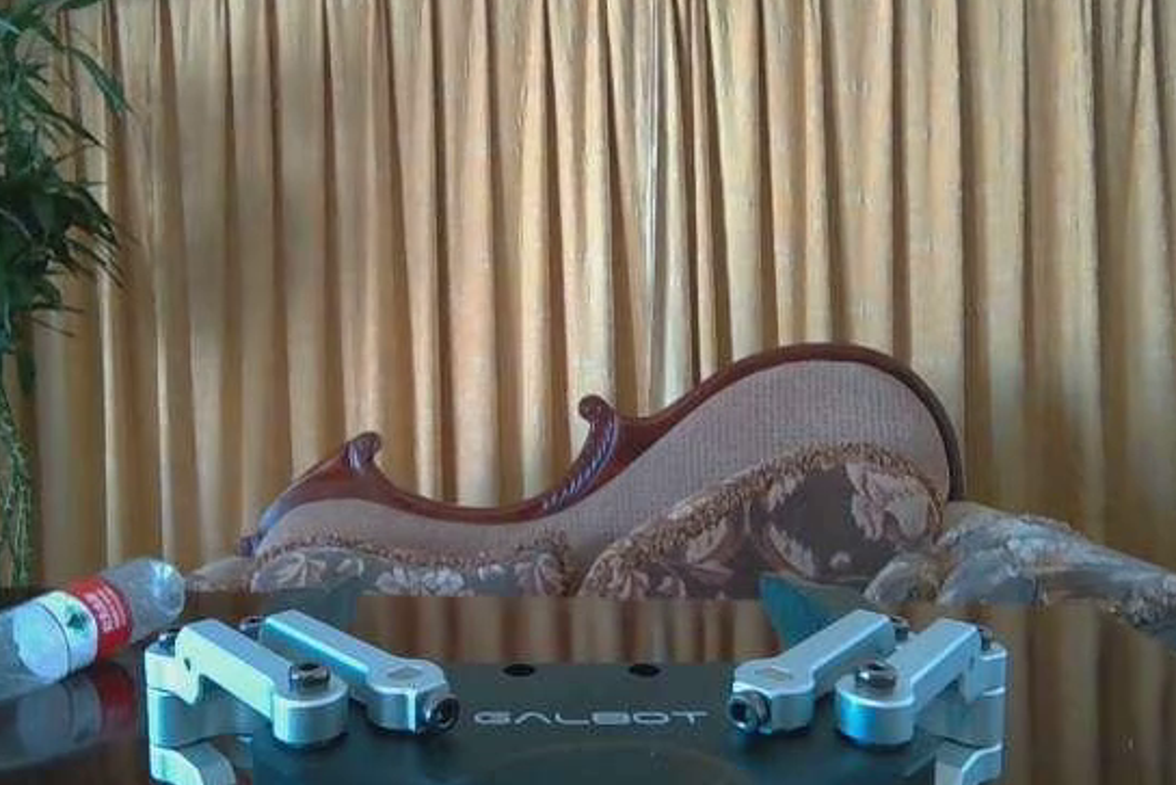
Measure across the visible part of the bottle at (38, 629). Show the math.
True size ≈ 6.5 cm
Opposite edges: (26, 601), (60, 681)
Apparent size = sqrt((60 - 26)^2 + (681 - 601)^2) = 87 px
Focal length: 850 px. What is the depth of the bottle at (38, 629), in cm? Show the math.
Depth = focal length * true size / apparent size = 850 * 6.5 / 87 = 63.5 cm
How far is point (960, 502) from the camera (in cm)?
176.4
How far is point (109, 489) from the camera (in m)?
2.748
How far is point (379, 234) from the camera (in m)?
2.620
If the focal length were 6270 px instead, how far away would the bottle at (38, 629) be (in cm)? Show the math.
Depth = focal length * true size / apparent size = 6270 * 6.5 / 87 = 468.4 cm
